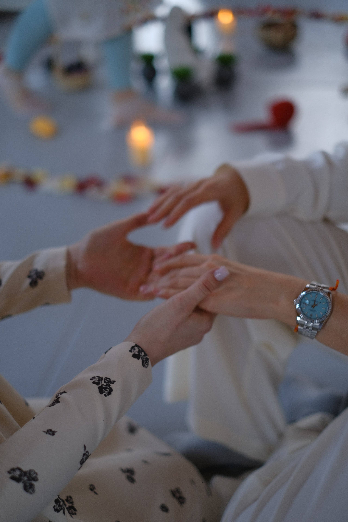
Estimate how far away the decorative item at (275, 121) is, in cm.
258.1
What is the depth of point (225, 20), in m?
4.010
